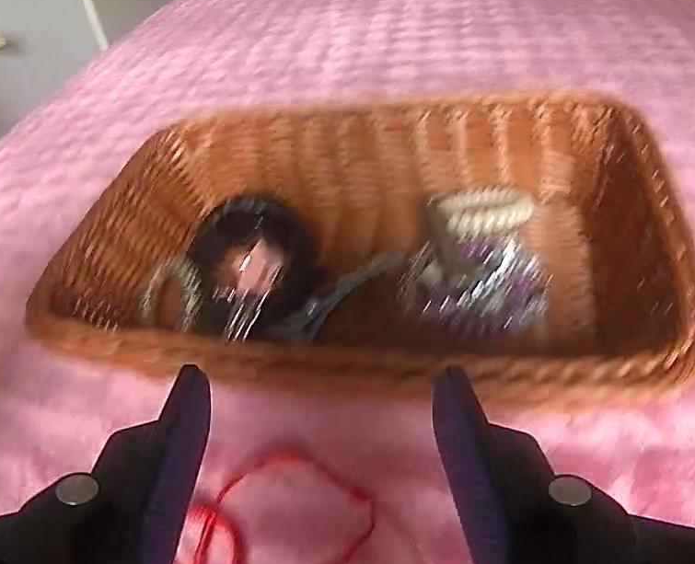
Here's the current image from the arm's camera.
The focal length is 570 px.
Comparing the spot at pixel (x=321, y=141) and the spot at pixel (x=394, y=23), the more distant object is the spot at pixel (x=394, y=23).
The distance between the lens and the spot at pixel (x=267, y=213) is two hundred sixty-three millimetres.
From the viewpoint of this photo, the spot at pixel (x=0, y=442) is two hundred fifty-one millimetres away.
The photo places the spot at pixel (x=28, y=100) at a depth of one thousand seven hundred forty-three millimetres.
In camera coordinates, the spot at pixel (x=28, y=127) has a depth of five hundred ninety-five millimetres.
